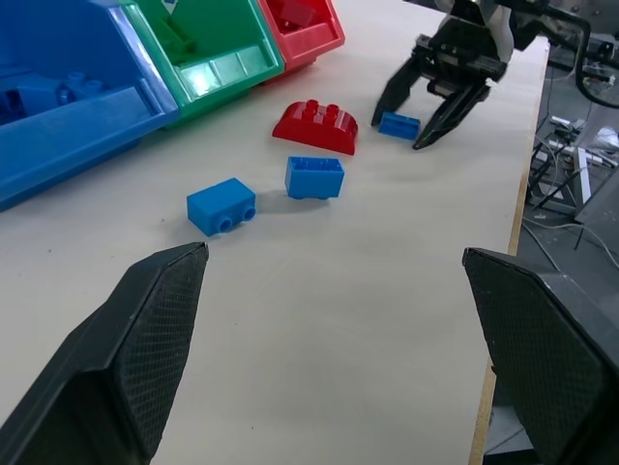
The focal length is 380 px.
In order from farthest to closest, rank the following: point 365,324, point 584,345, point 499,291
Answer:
1. point 365,324
2. point 499,291
3. point 584,345

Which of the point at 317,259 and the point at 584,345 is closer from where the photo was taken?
the point at 584,345

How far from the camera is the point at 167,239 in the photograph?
0.186 meters

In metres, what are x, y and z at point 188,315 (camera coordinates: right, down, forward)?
(-0.027, 0.018, 0.086)

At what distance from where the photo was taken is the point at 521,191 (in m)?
0.268

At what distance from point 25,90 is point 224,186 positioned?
0.431ft

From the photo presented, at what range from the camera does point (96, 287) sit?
0.159m

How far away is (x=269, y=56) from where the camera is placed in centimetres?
30.0

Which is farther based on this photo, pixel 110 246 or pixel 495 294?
pixel 110 246

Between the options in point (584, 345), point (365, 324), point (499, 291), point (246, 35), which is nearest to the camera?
point (584, 345)

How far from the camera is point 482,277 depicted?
0.307 feet

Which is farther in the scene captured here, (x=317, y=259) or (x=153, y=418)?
(x=317, y=259)

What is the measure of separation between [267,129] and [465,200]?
0.148 meters

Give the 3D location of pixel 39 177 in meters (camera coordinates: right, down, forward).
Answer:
(-0.121, -0.025, 0.169)

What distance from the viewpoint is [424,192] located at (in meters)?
0.248

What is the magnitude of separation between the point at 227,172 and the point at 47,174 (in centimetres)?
9.5

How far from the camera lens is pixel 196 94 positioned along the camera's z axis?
9.51 inches

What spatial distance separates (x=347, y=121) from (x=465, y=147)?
9.9 cm

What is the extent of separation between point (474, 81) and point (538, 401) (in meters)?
0.293

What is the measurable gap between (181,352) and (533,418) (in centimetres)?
7.1

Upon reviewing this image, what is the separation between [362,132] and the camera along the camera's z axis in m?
0.297

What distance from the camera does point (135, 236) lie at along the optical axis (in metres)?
0.185

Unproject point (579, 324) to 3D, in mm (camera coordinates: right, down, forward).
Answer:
(45, 15, 63)
